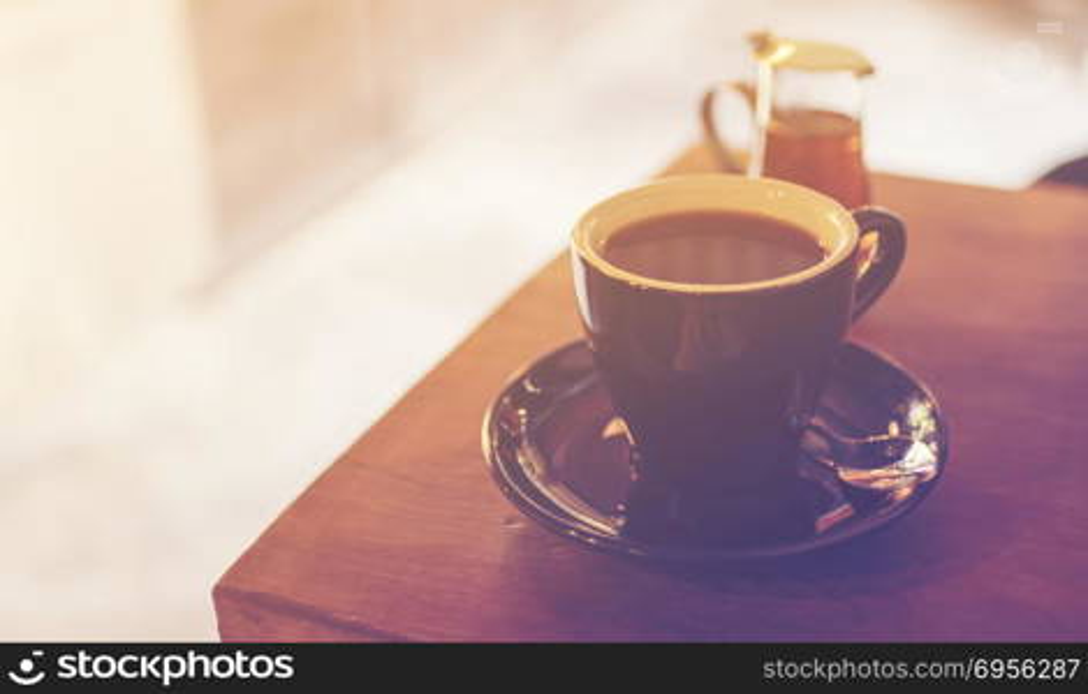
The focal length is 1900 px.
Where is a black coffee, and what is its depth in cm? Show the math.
Position in the image: (711, 248)
Edges: (605, 246), (822, 250)
Apparent span = √((822 − 605)² + (250 − 246)²) = 217 px
True span ≈ 6.8 cm
Depth = focal length × true span / apparent span = 1900 × 6.8 / 217 = 59.5 cm
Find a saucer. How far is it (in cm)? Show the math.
Position in the image: (832, 475)
Edges: (484, 452), (943, 456)
Apparent span = √((943 − 484)² + (456 − 452)²) = 459 px
True span ≈ 14.7 cm
Depth = focal length × true span / apparent span = 1900 × 14.7 / 459 = 60.8 cm
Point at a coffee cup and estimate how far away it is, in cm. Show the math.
Position in the image: (721, 336)
Edges: (684, 535), (753, 179)
Apparent span = √((753 − 684)² + (535 − 179)²) = 363 px
True span ≈ 11.0 cm
Depth = focal length × true span / apparent span = 1900 × 11.0 / 363 = 57.6 cm
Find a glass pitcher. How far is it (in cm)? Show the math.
Position in the image: (799, 116)
Edges: (753, 35), (853, 207)
Apparent span = √((853 − 753)² + (207 − 35)²) = 199 px
True span ≈ 7.3 cm
Depth = focal length × true span / apparent span = 1900 × 7.3 / 199 = 69.7 cm
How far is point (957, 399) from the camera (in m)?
0.658
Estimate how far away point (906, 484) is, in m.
0.582
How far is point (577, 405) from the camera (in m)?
0.640
